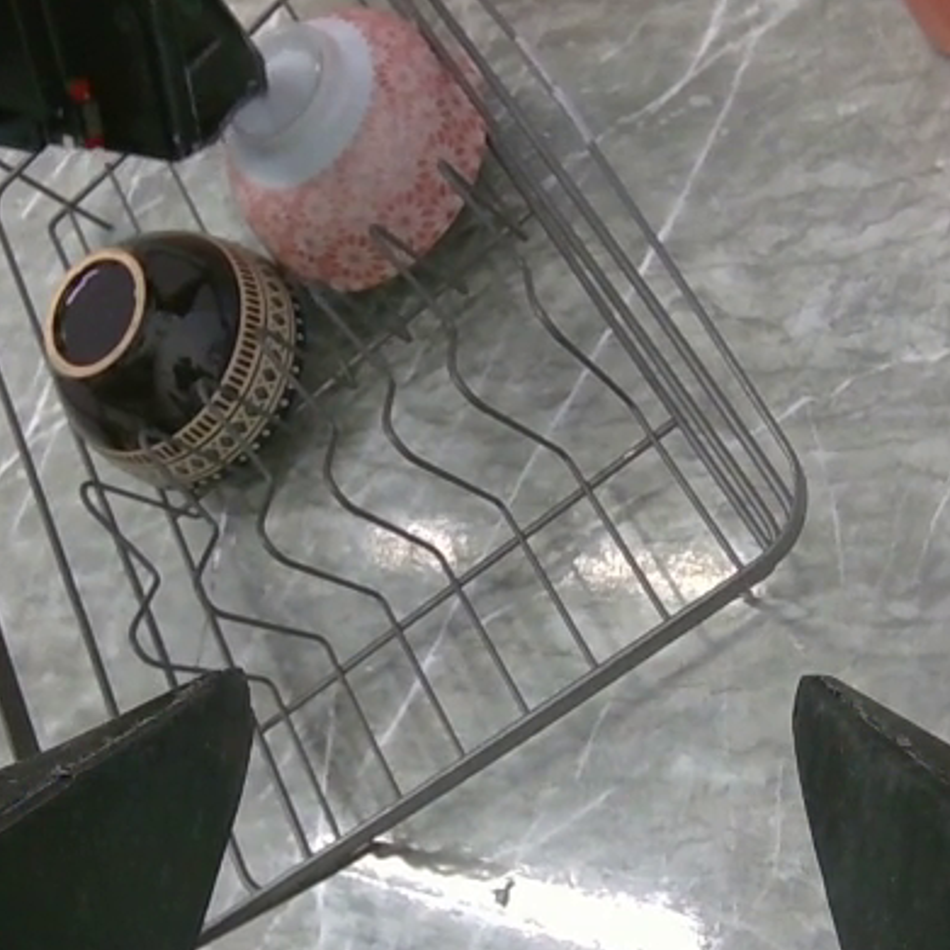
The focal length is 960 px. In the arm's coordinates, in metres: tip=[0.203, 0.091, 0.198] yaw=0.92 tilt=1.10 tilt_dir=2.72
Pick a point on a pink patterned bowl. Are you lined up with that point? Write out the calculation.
Pink patterned bowl: at (355, 125)
Going straight down, the gripper lands at: (782, 723)
Offset right in the picture ≈ -0.130 m
Offset up in the picture ≈ 0.217 m
Picture right, in the arm's axes = (cos(yaw), sin(yaw)) = (cos(0.92), sin(0.92)) = (0.606, 0.796)
Picture up, in the arm's axes = (-sin(yaw), cos(yaw)) = (-0.796, 0.606)
Move = offset right × picture right + offset up × picture up = -0.130 × (0.606, 0.796) + 0.217 × (-0.796, 0.606) = (-0.252, 0.028) m
Goal = tip + move = (0.203, 0.091) + (-0.252, 0.028) = (-0.049, 0.119) m
Length of the move = √((-0.252)² + 0.028²) = 0.254 m
Lined up (within 0.02 m)? 0.254 ≥ 0.02, so no
